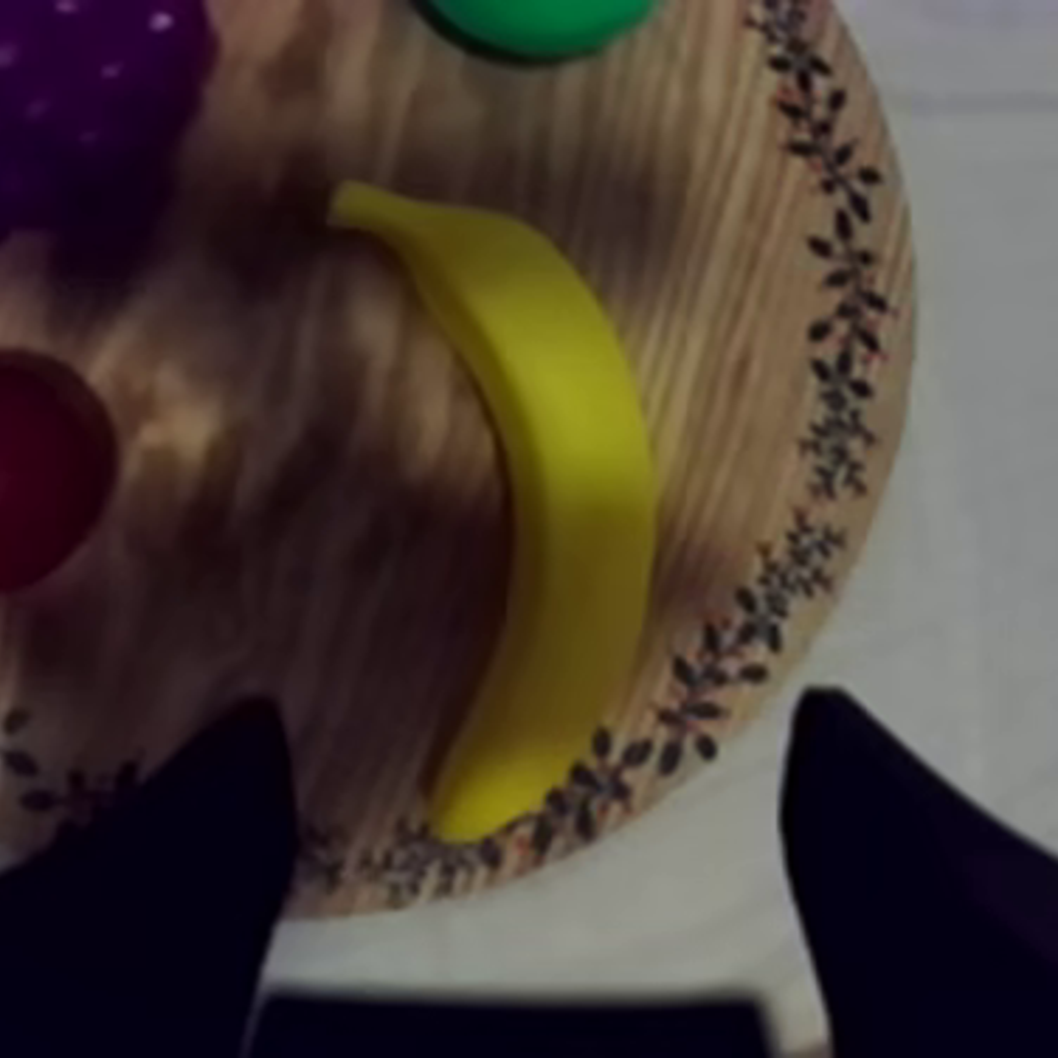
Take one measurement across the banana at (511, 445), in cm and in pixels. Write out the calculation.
True size ≈ 12.6 cm
Edges: (474, 209), (565, 784)
Size in the image = √((565 − 474)² + (784 − 209)²) = 582 px
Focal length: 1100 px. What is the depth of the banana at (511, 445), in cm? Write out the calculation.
Distance = focal length × true size / size in the image = 1100 × 12.6 / 582 = 23.8 cm
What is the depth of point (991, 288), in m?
0.300
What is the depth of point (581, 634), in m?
0.226
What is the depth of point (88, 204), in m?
0.202
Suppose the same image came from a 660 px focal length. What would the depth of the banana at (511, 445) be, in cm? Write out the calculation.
Distance = focal length × true size / size in the image = 660 × 12.6 / 582 = 14.3 cm
